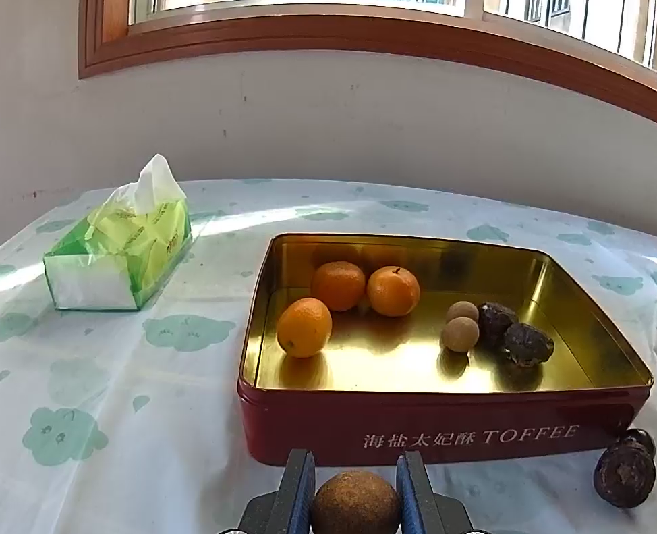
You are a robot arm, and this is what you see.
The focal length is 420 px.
**Question:** How far does the camera sit from the point at (186, 15)?
**Answer:** Around 71.1 centimetres.

**Question:** How far does the camera sit from the point at (572, 111)?
**Answer:** Around 63.6 centimetres.

**Question:** How far does the camera sit from the point at (512, 388)?
**Answer:** Around 24.7 centimetres.

**Question:** How far does the camera sit from the point at (405, 397)?
**Answer:** Around 17.0 centimetres.

**Question:** How far does the camera sit from the point at (235, 508)?
**Answer:** Around 16.6 centimetres.

**Question:** How far does the camera sit from the point at (77, 293)?
**Answer:** Around 30.6 centimetres.

